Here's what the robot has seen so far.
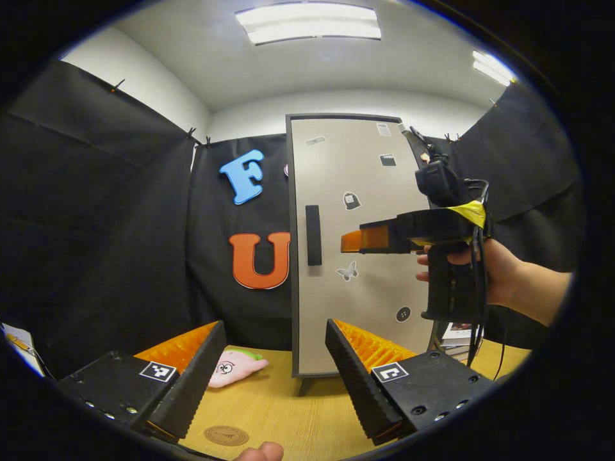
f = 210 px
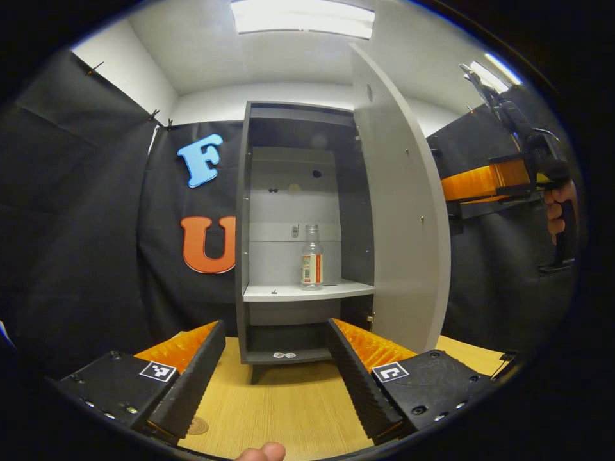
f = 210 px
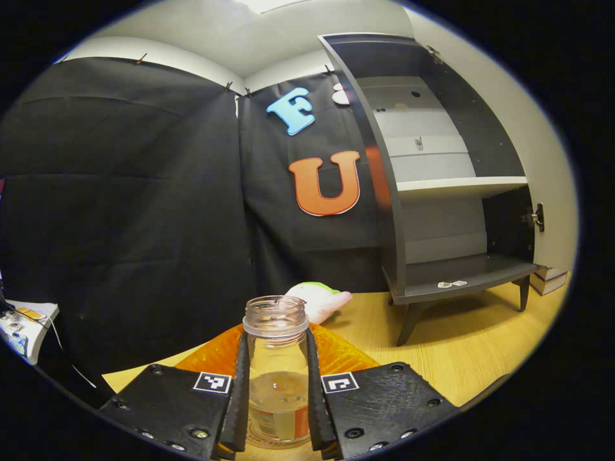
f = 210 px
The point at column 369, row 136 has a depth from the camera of 14.3 inches.
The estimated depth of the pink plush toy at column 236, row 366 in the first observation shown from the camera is 18.1 inches.
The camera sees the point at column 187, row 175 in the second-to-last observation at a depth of 35.7 inches.
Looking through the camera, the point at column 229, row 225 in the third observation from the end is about 37.8 inches away.
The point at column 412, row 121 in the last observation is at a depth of 21.0 inches.
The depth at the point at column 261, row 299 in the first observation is 32.9 inches.
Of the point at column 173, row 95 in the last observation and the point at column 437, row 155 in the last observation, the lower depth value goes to the point at column 437, row 155 in the last observation.
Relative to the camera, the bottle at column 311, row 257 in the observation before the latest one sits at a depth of 21.4 inches.
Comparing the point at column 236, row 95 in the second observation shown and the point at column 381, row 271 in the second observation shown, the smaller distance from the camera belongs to the point at column 381, row 271 in the second observation shown.
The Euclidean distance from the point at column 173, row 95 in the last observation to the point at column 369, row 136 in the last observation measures 36.2 inches.
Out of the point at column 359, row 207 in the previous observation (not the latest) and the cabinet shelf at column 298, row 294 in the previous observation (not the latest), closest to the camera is the cabinet shelf at column 298, row 294 in the previous observation (not the latest).
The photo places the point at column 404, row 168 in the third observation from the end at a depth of 20.1 inches.
